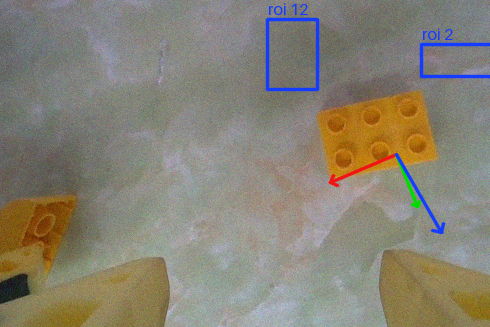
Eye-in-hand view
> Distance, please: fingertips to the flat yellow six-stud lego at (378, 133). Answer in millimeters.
Around 96 millimeters.
